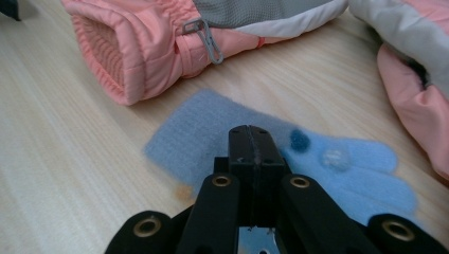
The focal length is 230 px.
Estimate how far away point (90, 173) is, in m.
0.129
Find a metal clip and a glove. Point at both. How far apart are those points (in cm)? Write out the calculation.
Metal clip: at (197, 24), depth: about 13.4 cm
Glove: at (150, 40), depth: about 11.4 cm
Difference in the image plane: about 2.7 cm
Depth difference = 13.4 - 11.4 = 2.0 cm
Total distance = sqrt(difference in the image plane^2 + depth difference^2) = sqrt(2.7^2 + 2.0^2) = 3.4 cm
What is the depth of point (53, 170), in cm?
13.0
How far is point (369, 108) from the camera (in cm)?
14.5
